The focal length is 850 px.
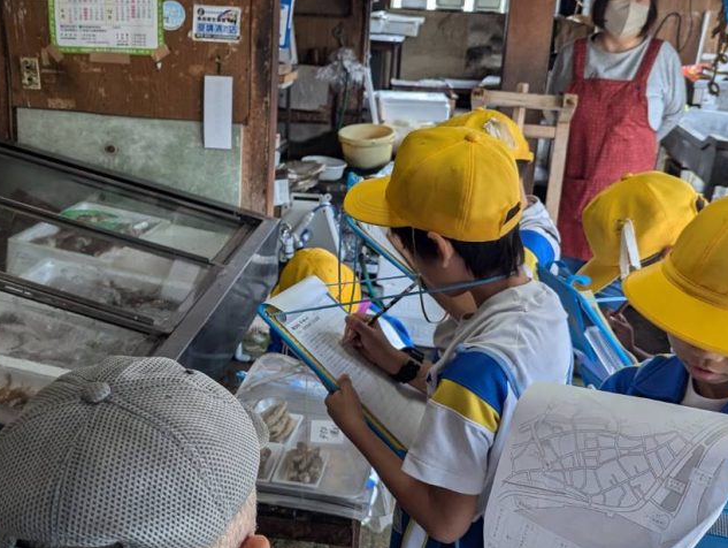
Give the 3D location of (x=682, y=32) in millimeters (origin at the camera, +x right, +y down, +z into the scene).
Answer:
(3024, -2308, 8350)

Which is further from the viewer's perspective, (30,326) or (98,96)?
(98,96)

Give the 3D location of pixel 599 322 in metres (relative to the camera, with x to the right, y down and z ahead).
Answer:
(0.69, 0.14, 2.59)

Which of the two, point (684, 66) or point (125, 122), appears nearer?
point (125, 122)

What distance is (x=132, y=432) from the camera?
94 cm

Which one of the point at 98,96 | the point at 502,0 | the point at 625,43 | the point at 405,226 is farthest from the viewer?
the point at 502,0

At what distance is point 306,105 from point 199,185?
4.44 m

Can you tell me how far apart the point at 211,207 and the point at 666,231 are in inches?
83.5

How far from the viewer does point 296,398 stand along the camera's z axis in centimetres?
278

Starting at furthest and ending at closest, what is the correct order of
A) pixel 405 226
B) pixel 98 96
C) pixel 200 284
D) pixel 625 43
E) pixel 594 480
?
pixel 625 43 > pixel 98 96 > pixel 200 284 > pixel 405 226 > pixel 594 480

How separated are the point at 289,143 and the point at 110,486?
23.6 feet

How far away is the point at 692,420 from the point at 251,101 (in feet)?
9.71

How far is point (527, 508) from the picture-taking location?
55.9 inches

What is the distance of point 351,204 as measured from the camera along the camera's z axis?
2.39 meters

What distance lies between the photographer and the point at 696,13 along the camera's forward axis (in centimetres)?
822

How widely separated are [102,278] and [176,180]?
1.16 metres

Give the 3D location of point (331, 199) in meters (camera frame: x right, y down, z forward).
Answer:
(-0.23, -0.50, 5.75)

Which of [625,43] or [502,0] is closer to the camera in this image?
[625,43]

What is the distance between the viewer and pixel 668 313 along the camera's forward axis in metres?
1.60

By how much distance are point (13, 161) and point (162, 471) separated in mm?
3331

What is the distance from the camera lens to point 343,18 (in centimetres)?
875

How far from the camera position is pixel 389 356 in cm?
222

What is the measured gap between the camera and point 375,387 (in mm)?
2121
